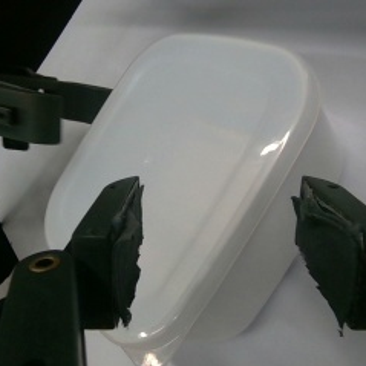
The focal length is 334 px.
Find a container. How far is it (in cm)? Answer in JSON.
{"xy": [190, 184], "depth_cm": 12.3}
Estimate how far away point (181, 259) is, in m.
0.11
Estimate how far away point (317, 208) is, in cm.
8.4
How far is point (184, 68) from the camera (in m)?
0.15
